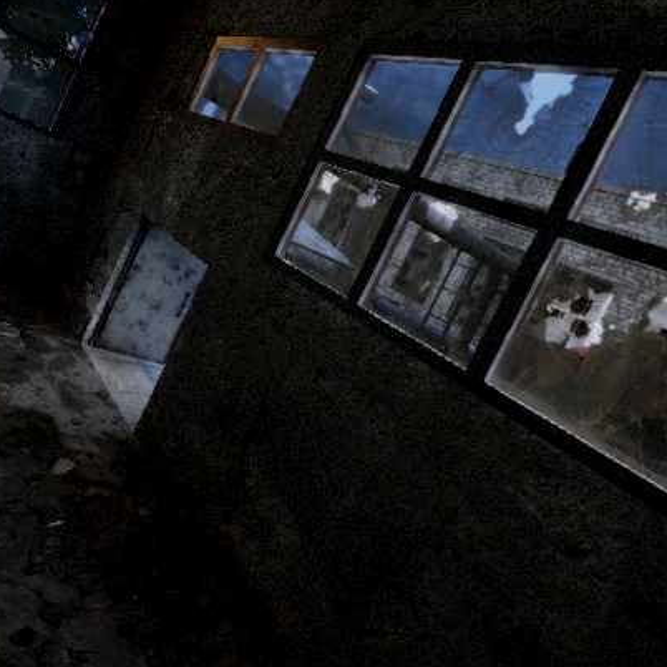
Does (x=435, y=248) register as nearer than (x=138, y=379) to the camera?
No

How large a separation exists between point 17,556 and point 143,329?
4702 mm

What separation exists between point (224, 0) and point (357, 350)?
6206 millimetres

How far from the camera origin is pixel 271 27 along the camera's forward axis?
20.6 ft

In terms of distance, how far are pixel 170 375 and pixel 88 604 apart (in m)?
2.59

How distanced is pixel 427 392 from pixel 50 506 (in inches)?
130

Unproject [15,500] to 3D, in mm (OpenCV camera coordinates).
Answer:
(-2674, 1371, 4531)

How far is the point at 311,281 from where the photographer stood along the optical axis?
496 cm

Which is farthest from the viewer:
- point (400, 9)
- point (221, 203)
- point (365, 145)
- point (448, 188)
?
point (365, 145)

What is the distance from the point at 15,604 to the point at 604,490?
3774 mm

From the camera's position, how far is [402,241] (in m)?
34.4

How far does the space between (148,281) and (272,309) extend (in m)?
3.77

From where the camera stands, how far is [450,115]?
4248 millimetres

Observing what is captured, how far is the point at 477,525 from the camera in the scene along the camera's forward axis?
3.53 metres

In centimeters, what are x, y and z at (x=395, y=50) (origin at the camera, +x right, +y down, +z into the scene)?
(60, -272, 480)

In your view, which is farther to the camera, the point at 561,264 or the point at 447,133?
the point at 561,264

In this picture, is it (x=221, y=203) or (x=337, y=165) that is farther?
(x=221, y=203)

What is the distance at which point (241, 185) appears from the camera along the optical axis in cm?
600

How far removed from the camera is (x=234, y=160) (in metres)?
6.21

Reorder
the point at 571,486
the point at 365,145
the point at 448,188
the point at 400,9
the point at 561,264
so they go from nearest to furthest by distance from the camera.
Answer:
1. the point at 571,486
2. the point at 448,188
3. the point at 400,9
4. the point at 561,264
5. the point at 365,145

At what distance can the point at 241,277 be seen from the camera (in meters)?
5.63

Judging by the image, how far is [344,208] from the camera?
42.1 m

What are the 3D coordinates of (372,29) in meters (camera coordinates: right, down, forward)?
(0.40, -3.08, 5.01)
